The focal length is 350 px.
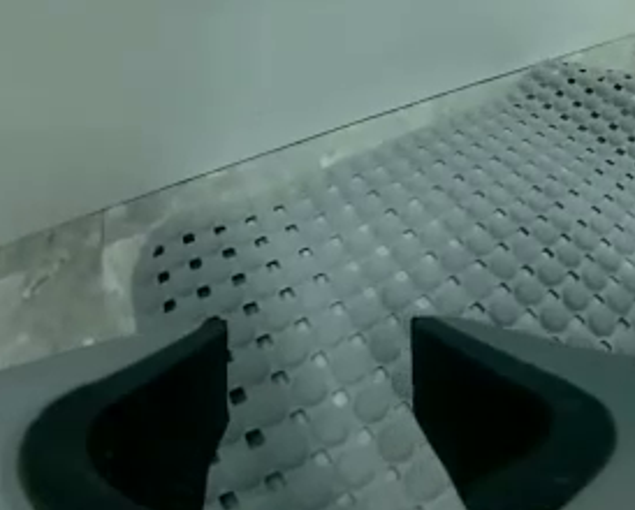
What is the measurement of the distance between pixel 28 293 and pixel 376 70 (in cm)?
40.0

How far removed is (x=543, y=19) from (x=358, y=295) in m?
0.48

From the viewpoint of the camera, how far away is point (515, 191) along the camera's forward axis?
0.30 metres

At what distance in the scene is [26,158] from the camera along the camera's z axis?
0.808 ft

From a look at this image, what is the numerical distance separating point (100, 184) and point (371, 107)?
0.968 ft

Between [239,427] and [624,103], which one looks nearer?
[239,427]

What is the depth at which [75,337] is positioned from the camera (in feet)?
0.81

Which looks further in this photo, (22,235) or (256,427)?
(22,235)

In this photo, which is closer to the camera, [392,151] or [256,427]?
[256,427]

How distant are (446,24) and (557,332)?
1.067 feet

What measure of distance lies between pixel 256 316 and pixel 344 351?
0.07 m

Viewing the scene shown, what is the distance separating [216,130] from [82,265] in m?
0.17

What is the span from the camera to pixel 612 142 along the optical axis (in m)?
0.33

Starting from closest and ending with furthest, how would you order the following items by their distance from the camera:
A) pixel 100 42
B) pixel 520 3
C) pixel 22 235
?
1. pixel 100 42
2. pixel 22 235
3. pixel 520 3

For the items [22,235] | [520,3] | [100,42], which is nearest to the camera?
[100,42]

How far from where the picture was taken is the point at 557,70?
1.371 ft

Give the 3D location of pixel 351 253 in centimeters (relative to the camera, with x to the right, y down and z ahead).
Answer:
(2.6, 0.0, 27.6)

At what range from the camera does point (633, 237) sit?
0.26 meters

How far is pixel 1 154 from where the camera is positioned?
0.23 metres

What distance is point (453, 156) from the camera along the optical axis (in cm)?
33.3

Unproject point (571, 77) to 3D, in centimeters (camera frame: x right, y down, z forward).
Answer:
(37.8, -23.8, 40.4)

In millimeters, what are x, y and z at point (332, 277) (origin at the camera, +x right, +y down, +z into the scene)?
(11, 17, 267)

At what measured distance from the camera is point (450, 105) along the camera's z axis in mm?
388
